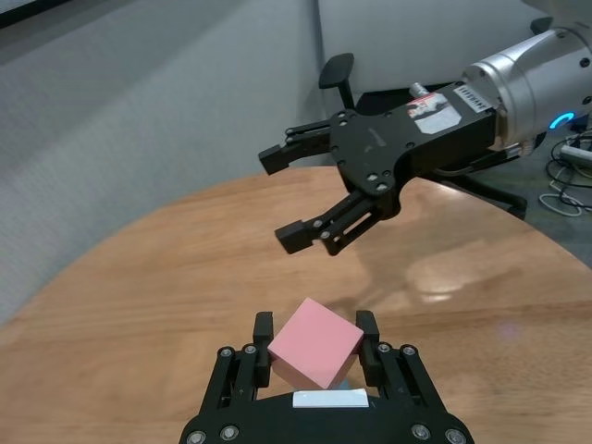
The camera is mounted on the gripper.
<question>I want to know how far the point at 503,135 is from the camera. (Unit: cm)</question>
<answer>21.7 centimeters</answer>
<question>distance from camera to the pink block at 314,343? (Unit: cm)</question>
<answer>15.4 centimeters</answer>
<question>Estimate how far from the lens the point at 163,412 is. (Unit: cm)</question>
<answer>27.8 centimeters</answer>
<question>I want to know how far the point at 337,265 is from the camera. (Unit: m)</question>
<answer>0.338 meters</answer>
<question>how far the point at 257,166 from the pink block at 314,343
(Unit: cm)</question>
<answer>79.0 centimeters</answer>
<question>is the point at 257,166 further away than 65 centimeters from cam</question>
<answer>yep</answer>
